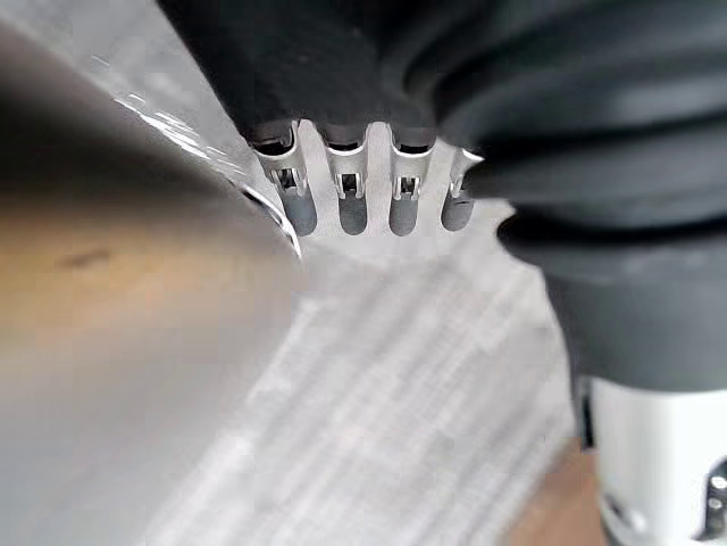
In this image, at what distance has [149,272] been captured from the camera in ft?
0.359

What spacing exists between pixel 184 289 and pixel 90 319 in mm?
40

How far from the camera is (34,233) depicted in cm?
7.4

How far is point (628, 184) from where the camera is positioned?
0.043m

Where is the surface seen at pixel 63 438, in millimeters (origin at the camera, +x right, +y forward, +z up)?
(-87, 95, -43)

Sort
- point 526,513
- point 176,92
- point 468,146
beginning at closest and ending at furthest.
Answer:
point 468,146
point 176,92
point 526,513

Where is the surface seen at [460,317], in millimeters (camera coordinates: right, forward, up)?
(171, 672, -67)

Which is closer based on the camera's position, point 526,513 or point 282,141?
point 282,141

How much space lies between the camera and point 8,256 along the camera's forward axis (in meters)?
0.071

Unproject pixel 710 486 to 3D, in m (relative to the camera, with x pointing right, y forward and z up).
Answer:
(0.069, 0.069, -0.041)

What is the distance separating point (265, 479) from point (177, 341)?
0.588m

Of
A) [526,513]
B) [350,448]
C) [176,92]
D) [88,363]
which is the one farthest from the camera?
[526,513]

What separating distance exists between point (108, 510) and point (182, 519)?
590 mm

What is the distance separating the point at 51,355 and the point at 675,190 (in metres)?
0.126

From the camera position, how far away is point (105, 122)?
0.093 m

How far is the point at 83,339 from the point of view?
0.091 metres

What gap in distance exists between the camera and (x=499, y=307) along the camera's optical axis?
691mm

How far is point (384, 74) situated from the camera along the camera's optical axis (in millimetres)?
63

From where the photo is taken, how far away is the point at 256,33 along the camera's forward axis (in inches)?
2.40

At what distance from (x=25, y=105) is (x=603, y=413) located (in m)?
0.142

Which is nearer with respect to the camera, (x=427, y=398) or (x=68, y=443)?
(x=68, y=443)

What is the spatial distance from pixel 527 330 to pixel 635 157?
74.2cm

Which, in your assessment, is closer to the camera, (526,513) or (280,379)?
(280,379)
